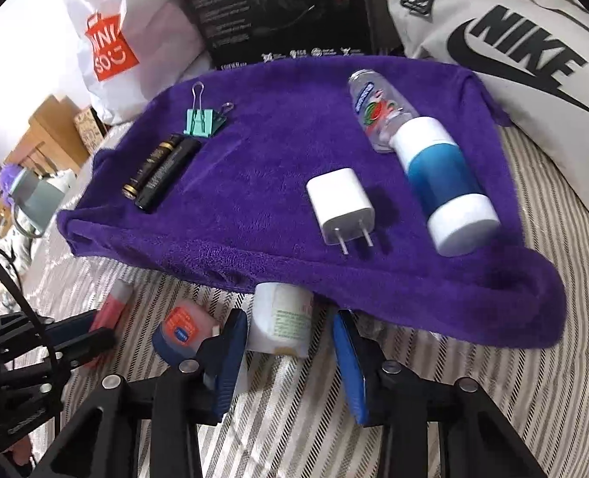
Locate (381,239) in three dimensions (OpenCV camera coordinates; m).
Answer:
(0.047, 0.000, 0.137)

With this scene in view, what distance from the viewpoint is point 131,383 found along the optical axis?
0.07 meters

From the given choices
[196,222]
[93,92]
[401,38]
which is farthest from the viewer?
[93,92]

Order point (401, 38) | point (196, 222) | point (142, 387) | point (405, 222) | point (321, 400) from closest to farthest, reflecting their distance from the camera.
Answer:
point (142, 387) → point (321, 400) → point (405, 222) → point (196, 222) → point (401, 38)

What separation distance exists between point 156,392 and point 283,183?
14.4 cm

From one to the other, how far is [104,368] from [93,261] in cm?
11.0

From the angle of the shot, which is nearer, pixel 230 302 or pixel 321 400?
pixel 321 400

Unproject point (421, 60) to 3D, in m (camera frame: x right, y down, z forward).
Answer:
(0.110, -0.157, 0.171)

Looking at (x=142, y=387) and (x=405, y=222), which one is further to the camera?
(x=405, y=222)

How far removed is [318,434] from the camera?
0.325 ft

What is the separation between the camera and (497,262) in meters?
0.09

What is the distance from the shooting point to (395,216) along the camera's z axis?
142 mm

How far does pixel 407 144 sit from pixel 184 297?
0.527 ft

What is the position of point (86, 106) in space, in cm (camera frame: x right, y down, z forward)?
(-61.5, -40.6, 52.9)

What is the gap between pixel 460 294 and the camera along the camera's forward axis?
0.268ft

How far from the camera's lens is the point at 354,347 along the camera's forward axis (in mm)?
86

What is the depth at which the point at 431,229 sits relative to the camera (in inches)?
4.50

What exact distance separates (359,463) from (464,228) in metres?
0.12

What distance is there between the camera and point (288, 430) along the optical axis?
0.10 meters

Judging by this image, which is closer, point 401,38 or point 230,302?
point 230,302

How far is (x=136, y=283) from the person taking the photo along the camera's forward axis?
0.17m

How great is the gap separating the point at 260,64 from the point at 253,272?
0.730 ft

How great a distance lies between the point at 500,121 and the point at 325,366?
24.0cm
